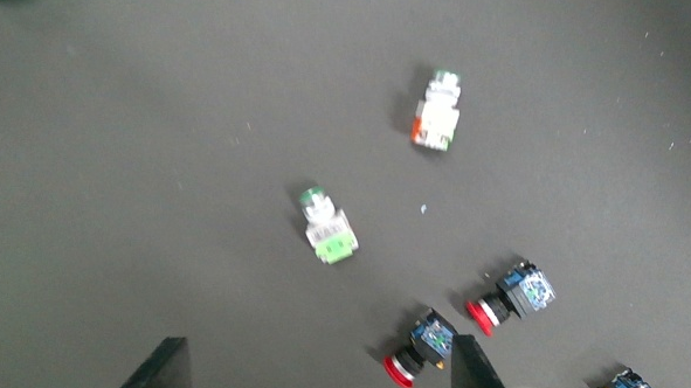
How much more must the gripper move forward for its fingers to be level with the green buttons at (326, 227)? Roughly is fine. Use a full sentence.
Along where the gripper points, the separation between its tips and the green buttons at (326, 227) is 0.24 m.

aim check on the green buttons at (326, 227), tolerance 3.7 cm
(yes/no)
Yes

